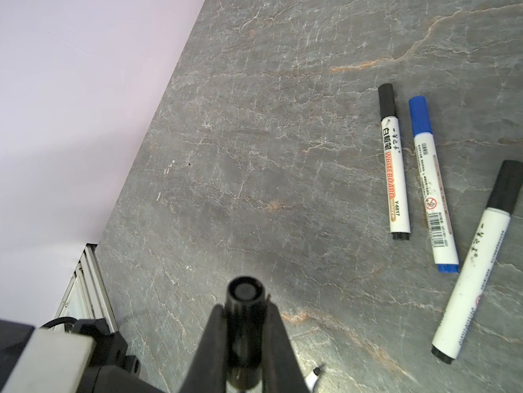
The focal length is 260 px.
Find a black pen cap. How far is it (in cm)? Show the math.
Pixel: (502, 200)
Edge pixels: (499, 209), (515, 160)
Span in pixels = sqrt((515 - 499)**2 + (209 - 160)**2) = 52 px
Real span ~ 3.3 cm
Depth = focal length * real span / span in pixels = 260 * 3.3 / 52 = 16.5 cm
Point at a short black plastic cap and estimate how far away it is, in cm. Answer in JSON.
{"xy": [440, 355], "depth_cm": 17.9}
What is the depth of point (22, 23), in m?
0.458
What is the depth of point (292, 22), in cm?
38.1
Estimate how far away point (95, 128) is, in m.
0.577
